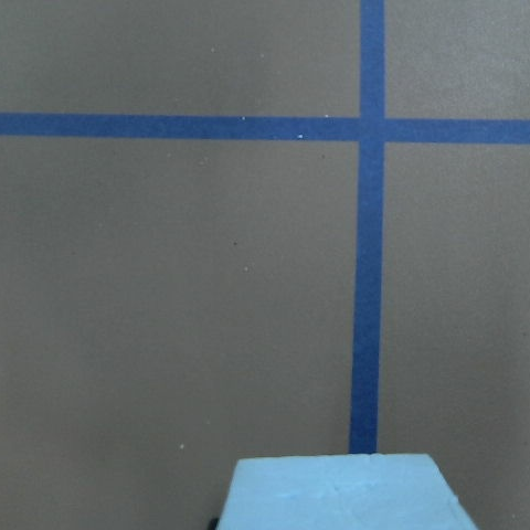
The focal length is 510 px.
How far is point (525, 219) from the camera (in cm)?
19.5
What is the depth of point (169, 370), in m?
0.194
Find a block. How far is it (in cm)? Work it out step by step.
Location: (340, 491)
Edges: (229, 491), (452, 491)
Size in pixels = 452 - 229 = 223 px
Actual size ≈ 5.7 cm
Depth = focal length · actual size / size in pixels = 510 · 5.7 / 223 = 13.0 cm
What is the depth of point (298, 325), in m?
0.194
